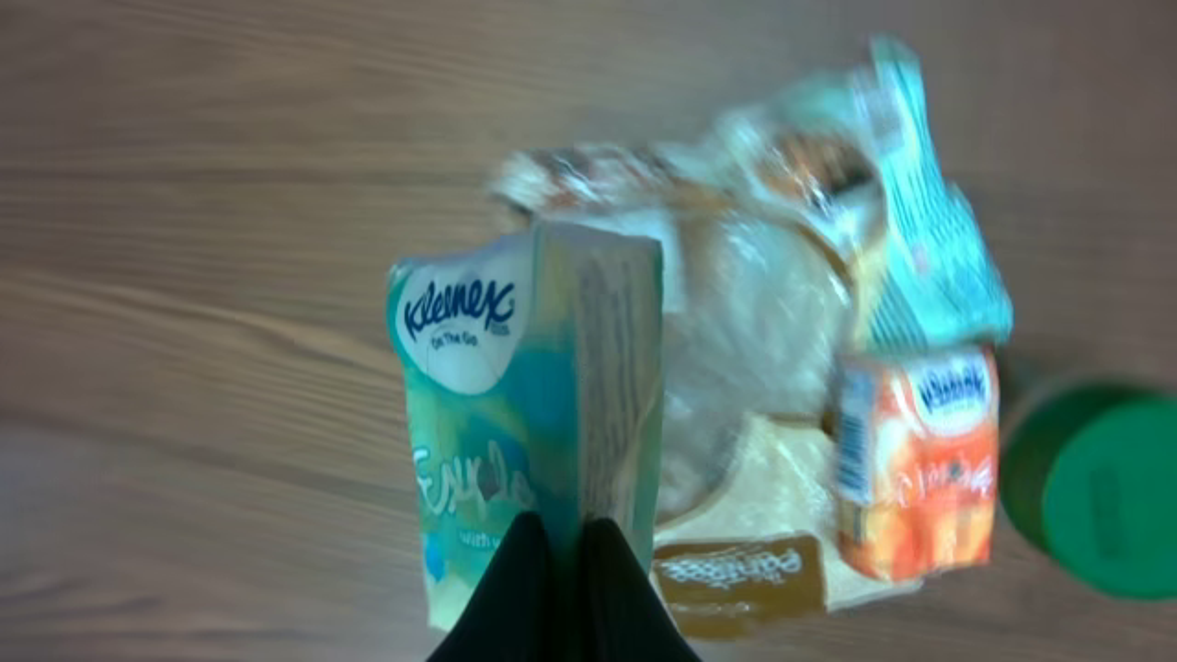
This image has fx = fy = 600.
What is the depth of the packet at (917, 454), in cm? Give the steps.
Physical span: about 7.5 cm
Edges: (917, 359), (917, 576)
Span in pixels = 576 - 359 = 217 px
Depth = focal length * physical span / span in pixels = 600 * 7.5 / 217 = 20.7 cm
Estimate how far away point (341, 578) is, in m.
0.302
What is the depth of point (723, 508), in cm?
23.8
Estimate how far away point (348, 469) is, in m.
0.292
